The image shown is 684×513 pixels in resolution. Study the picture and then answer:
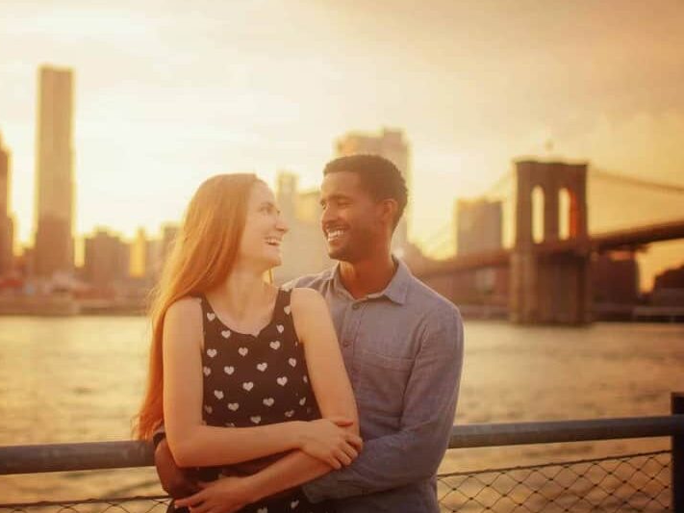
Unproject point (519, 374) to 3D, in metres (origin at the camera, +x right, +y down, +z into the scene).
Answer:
(8.57, 5.72, 46.40)

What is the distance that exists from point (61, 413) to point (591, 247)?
4376 centimetres

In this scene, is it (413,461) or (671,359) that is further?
(671,359)

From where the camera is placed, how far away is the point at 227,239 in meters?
2.33

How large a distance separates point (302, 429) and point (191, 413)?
0.27 meters

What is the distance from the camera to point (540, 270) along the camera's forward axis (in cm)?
8017

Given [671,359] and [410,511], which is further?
[671,359]

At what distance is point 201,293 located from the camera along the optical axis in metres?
2.35

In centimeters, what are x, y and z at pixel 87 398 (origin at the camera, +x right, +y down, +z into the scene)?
(-995, 556, 3646)

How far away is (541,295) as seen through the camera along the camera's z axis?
79917mm

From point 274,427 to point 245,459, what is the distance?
10 cm

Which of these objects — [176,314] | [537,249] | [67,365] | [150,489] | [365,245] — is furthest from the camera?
[537,249]

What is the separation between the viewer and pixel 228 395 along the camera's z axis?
230cm

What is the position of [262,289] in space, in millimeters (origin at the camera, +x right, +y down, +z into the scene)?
(-202, 83, 2383)

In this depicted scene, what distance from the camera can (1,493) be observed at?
16947 mm

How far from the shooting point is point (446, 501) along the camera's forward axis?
13444 mm

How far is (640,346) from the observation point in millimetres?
72126

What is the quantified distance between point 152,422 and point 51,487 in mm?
16501

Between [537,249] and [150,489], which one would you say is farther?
[537,249]

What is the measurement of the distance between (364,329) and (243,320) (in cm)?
43

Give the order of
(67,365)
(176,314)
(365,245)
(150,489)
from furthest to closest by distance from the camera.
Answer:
(67,365), (150,489), (365,245), (176,314)

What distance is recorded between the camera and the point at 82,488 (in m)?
17.6

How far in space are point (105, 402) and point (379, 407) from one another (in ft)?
111
